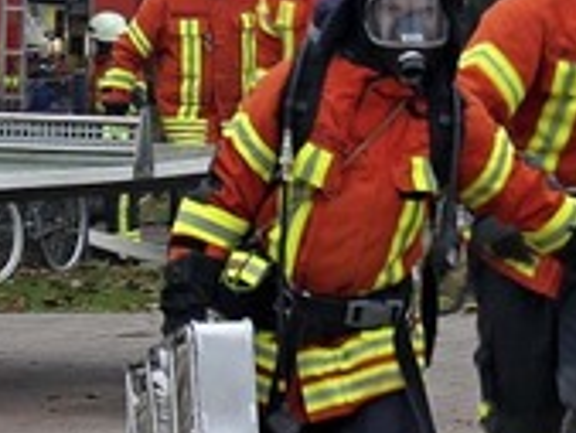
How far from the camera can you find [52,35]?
1258 inches

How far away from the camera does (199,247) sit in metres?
8.74

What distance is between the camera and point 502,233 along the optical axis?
31.5 ft

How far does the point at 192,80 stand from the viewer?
17.6m

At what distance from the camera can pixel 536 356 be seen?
416 inches

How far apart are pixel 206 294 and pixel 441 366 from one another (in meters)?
8.08

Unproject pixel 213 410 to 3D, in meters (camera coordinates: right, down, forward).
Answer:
(-0.14, 0.37, 8.24)

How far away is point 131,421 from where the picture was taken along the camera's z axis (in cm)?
889

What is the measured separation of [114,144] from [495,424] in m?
4.99

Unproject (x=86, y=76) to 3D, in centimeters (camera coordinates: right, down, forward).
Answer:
(-145, -101, 3096)

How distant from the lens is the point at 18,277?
22.5 meters

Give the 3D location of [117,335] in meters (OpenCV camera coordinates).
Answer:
(-0.73, 0.51, 18.38)

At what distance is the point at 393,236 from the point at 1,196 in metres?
5.30

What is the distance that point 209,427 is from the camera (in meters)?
8.23

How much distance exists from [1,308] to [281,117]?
37.7 ft

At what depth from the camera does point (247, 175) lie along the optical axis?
28.9ft

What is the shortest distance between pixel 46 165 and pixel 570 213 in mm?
6069

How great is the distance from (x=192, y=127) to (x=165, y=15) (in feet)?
1.56
